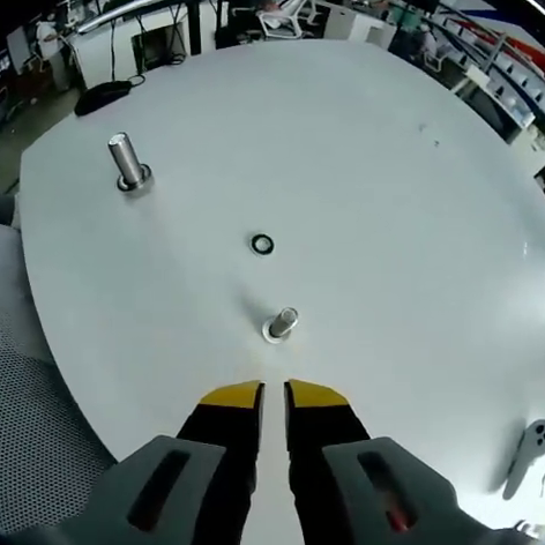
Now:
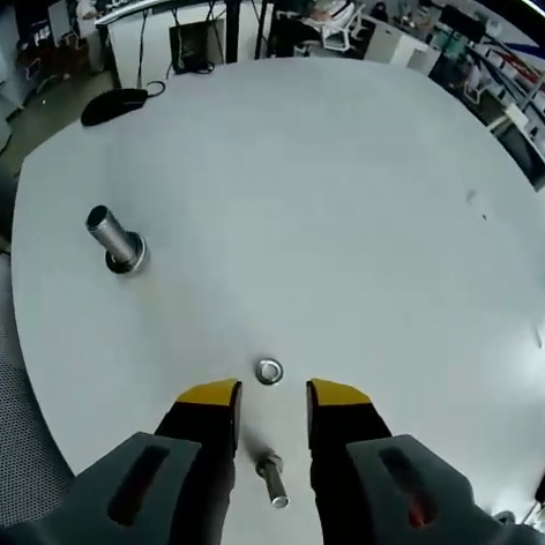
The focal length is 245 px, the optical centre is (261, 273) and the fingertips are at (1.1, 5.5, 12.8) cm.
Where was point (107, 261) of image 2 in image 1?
[118, 185]
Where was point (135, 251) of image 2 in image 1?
[142, 174]
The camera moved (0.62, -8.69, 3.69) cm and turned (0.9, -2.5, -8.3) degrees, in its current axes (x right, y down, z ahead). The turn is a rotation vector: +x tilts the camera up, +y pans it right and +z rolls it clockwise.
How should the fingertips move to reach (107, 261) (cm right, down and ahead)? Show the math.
In image 1: (118, 185)
Lens distortion: too large to triangulate
Depth by eye: about 16.3 cm
Right of the camera: about -11.9 cm
Down from the camera: about -1.0 cm
From the fingertips = (right, down, depth) - fingertips = (-11.9, -1.0, 16.3) - (1.1, 5.5, 12.8) = (-13.0, -6.5, 3.5) cm
Between the fingers? no
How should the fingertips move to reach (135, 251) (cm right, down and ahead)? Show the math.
In image 1: (142, 174)
Lens distortion: too large to triangulate
Depth by eye: about 16.6 cm
Right of the camera: about -9.4 cm
Down from the camera: about -1.7 cm
From the fingertips = (right, down, depth) - fingertips = (-9.4, -1.7, 16.6) - (1.1, 5.5, 12.8) = (-10.5, -7.2, 3.8) cm
Between the fingers? no
